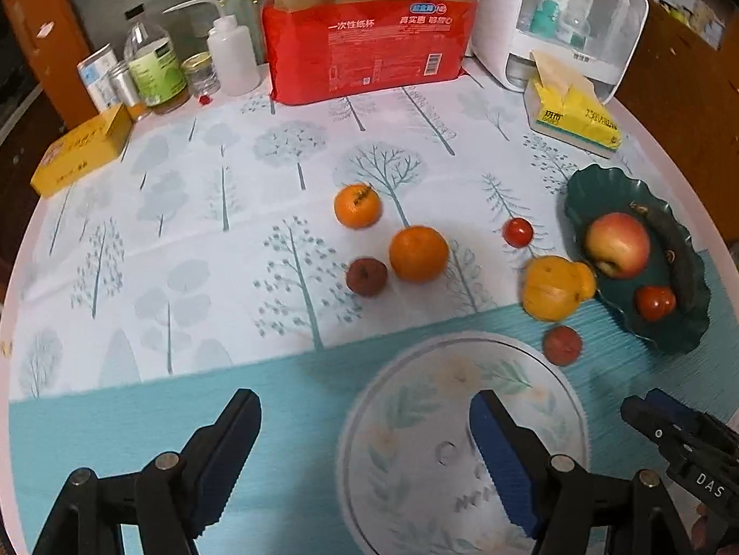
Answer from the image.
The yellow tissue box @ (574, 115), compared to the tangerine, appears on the right side in the image.
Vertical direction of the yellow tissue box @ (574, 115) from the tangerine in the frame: up
